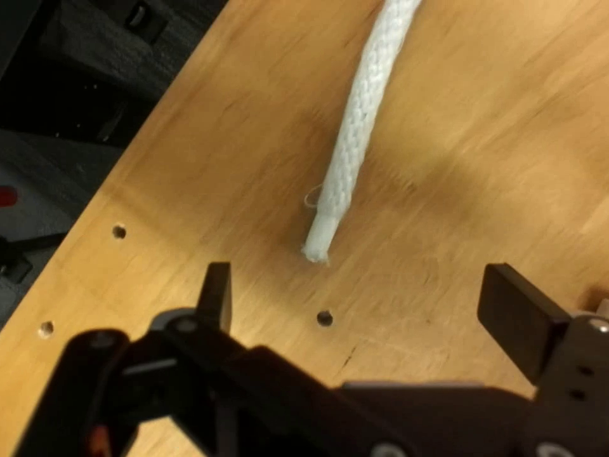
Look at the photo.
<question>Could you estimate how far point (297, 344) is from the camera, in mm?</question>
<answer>277 mm</answer>
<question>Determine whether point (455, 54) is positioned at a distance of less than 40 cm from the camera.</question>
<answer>yes</answer>
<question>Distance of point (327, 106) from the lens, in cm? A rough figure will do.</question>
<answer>26 cm</answer>
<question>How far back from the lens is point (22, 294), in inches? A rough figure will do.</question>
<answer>44 in</answer>
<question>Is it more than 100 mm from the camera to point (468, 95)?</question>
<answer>yes</answer>
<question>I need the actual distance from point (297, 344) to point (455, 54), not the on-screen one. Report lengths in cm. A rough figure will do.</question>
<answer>18 cm</answer>
